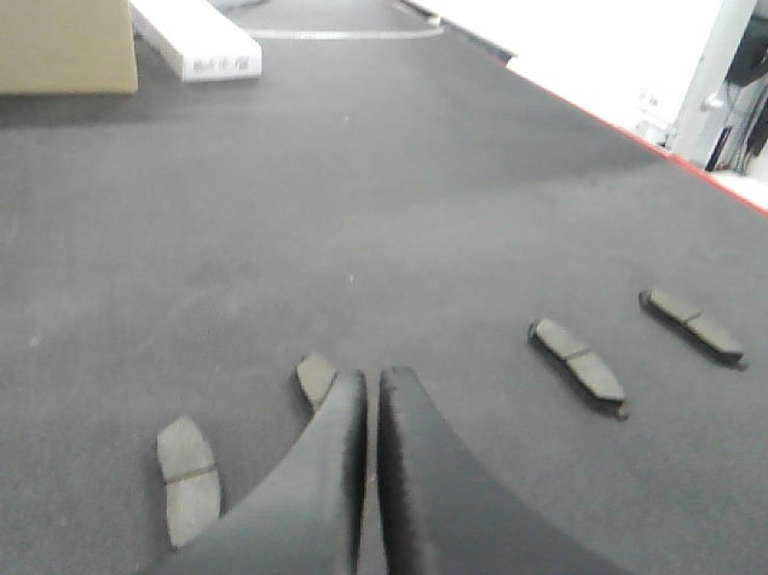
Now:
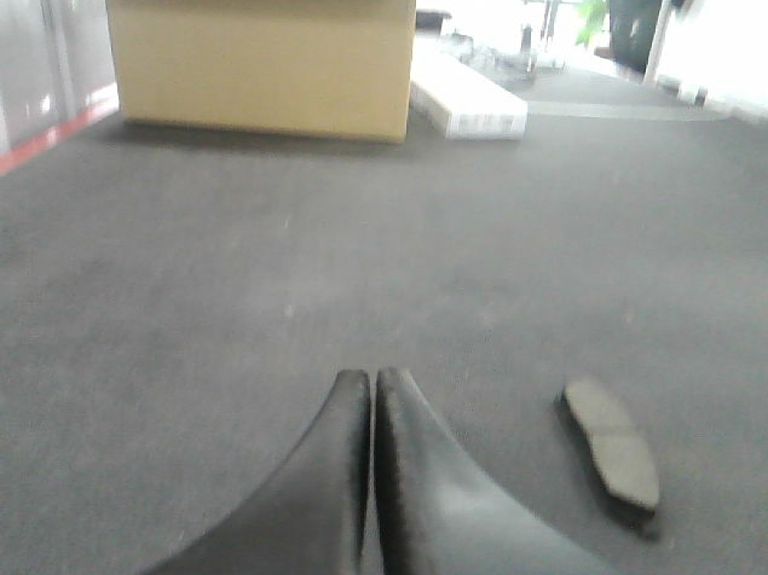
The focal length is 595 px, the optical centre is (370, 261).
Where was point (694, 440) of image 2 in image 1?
hidden
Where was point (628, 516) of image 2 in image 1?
hidden
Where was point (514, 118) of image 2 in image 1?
[249, 60]
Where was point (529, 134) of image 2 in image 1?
[266, 71]
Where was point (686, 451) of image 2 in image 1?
hidden
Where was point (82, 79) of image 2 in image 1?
out of view
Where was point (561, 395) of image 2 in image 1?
[295, 371]
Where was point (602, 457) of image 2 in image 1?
hidden
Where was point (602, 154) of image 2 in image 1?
[335, 90]
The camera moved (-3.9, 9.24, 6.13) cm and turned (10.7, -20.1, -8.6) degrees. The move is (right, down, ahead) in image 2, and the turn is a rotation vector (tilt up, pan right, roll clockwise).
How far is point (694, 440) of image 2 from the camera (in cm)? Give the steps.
In image 1: hidden, so can't triangulate
Estimated depth ≈ 36.6 cm
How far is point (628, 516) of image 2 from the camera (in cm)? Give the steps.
In image 1: hidden, so can't triangulate
Estimated depth ≈ 31.0 cm
